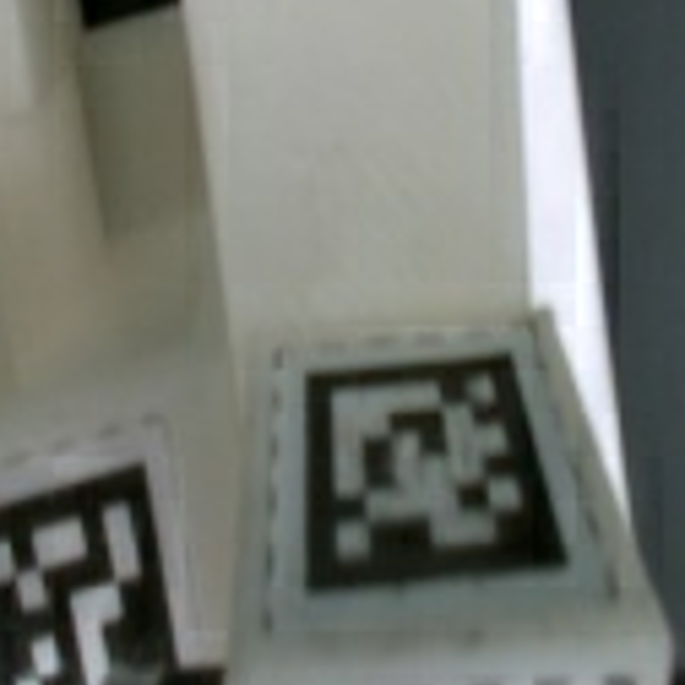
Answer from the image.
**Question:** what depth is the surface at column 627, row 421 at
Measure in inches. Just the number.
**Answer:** 8.0

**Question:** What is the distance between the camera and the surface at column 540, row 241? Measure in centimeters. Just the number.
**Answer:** 16.1

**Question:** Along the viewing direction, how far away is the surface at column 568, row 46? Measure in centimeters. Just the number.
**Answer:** 15.2

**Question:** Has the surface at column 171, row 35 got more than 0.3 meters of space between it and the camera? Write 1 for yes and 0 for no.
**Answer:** 0

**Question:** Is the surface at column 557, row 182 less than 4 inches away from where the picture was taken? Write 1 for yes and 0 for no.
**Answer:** 0

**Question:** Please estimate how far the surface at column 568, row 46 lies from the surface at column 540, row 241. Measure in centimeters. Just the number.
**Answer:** 2.1

